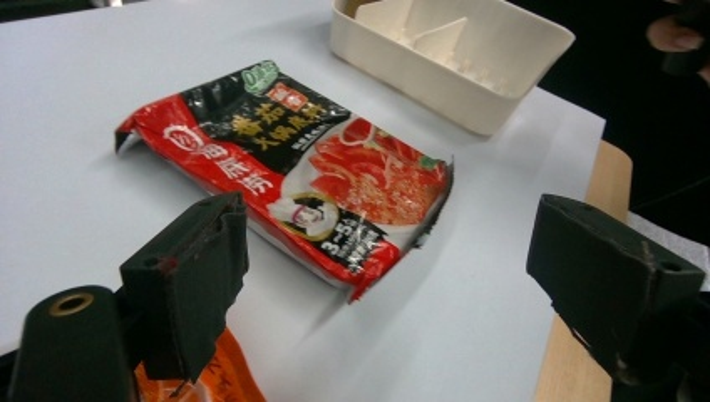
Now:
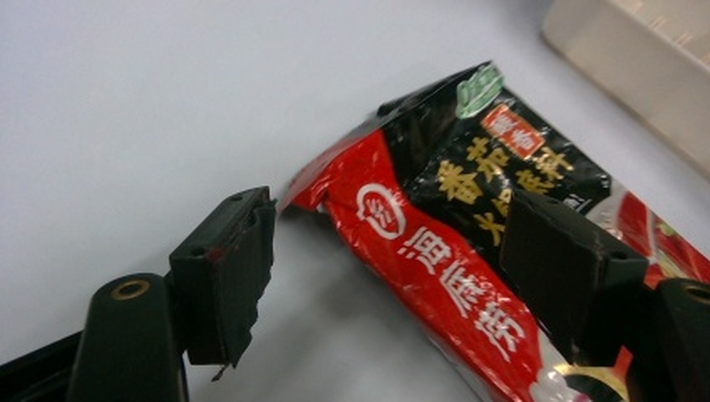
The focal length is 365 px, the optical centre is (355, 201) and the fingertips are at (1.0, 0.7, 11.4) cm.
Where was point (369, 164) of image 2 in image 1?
[173, 115]
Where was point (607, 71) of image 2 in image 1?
[372, 66]
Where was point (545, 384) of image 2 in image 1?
[279, 203]
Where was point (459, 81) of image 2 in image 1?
[244, 70]
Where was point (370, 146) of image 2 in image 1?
[173, 104]
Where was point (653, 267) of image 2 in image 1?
[358, 145]
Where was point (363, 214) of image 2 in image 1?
[168, 137]
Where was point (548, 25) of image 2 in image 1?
[332, 45]
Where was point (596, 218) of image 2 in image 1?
[333, 130]
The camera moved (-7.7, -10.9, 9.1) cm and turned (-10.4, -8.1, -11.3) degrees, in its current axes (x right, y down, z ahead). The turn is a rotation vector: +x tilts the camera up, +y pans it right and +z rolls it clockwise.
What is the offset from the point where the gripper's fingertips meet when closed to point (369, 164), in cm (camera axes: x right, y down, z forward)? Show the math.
Same point in image 1: (173, 115)
Lens distortion: small
With the camera's turn undone = (173, 115) rotated by (10.4, 8.1, 11.3) degrees = (250, 18)
Disparity in y = 18 − 164 = -146 px
Pixels from centre = 18 − 201 = -183 px
Depth = (focal length × move down − pixels from centre × move ahead) ÷ disparity = (365 × (-10.9) − (-183) × 9.1) ÷ (-146) = (-3978.5 − (-1665.3)) ÷ (-146) = -2313.2 ÷ (-146) = 15.8 cm
Right of the camera = (x − centre x) × depth ÷ focal length = (369 − 355) × 15.8 ÷ 365 = 0.6 cm
Down from the camera = (y − centre y) × depth ÷ focal length = (164 − 201) × 15.8 ÷ 365 = -1.6 cm
Offset = (right, down, depth) − fingertips = (0.6, -1.6, 15.8) − (1.0, 0.7, 11.4) = (-0.4, -2.3, 4.4) cm
Between the fingers? no
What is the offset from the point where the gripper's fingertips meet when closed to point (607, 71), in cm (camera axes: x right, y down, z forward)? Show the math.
Same point in image 1: (372, 66)
Lens distortion: small
With the camera's turn undone = (372, 66) rotated by (10.4, 8.1, 11.3) degrees = (465, -7)
Disparity in x = 465 − 607 = -142 px
Pixels from centre = 465 − 355 = 110 px
Depth = (focal length × move right − pixels from centre × move ahead) ÷ disparity = (365 × (-7.7) − 110 × 9.1) ÷ (-142) = (-2810.5 − 1001) ÷ (-142) = -3811.5 ÷ (-142) = 26.8 cm
Right of the camera ≈ 18.7 cm
Down from the camera ≈ -9.7 cm
Offset = (right, down, depth) − fingertips = (18.7, -9.7, 26.8) − (1.0, 0.7, 11.4) = (17.7, -10.4, 15.4) cm
Between the fingers? no
